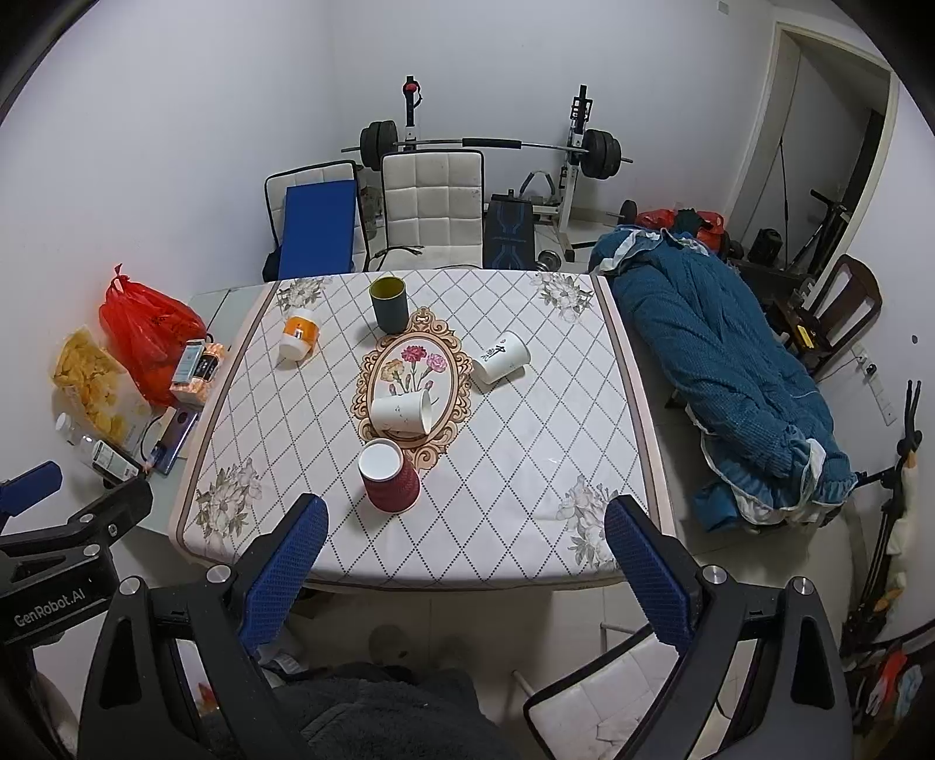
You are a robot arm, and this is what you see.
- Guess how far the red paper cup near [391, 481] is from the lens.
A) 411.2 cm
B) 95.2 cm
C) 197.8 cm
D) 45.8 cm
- D) 45.8 cm
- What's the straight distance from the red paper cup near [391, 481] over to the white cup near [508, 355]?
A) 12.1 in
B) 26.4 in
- A) 12.1 in
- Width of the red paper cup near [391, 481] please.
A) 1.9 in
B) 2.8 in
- B) 2.8 in
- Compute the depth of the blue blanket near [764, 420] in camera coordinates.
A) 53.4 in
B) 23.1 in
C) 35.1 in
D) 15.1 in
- C) 35.1 in
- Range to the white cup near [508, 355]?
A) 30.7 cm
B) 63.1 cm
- B) 63.1 cm
